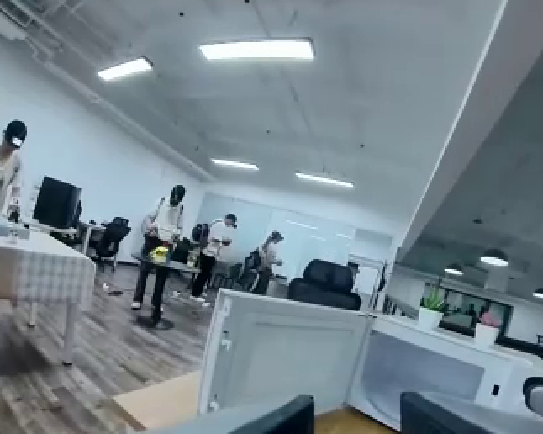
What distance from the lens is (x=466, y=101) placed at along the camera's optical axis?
104.6 cm

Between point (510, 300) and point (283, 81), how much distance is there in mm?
5720

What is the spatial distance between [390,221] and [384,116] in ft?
7.47

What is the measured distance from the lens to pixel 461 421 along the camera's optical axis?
5.0 cm

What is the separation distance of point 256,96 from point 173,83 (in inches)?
58.03

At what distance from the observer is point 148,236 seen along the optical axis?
10.620ft

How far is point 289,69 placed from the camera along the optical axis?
10.744 ft

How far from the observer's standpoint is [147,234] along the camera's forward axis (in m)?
3.24

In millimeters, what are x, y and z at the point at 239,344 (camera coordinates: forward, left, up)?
(376, 59, -193)

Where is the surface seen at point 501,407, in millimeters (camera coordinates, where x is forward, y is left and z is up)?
(230, -374, -322)

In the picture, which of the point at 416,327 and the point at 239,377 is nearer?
the point at 239,377

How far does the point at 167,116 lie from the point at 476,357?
5992 millimetres

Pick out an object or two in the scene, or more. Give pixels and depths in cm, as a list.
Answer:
- door (278,352): 41.5 cm

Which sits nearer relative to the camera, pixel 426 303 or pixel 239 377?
pixel 239 377

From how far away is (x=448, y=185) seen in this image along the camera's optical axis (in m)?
1.90

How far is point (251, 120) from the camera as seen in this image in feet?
15.52

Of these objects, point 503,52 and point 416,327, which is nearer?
point 416,327

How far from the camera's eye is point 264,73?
11.384ft
